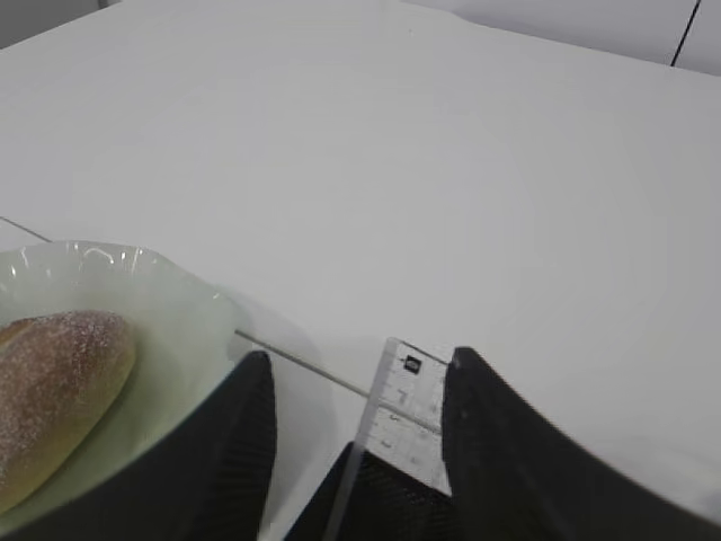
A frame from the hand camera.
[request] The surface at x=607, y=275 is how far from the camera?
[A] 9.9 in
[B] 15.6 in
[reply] B
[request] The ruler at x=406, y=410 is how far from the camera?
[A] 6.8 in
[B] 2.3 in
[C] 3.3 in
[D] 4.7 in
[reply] A
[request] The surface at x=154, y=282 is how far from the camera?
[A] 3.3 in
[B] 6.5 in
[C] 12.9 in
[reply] C
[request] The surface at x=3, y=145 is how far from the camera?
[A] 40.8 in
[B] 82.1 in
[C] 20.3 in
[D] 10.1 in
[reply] C
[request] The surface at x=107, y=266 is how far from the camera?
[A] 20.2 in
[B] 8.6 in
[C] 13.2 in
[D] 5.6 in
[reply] C
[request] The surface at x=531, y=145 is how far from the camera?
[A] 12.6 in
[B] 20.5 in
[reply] B
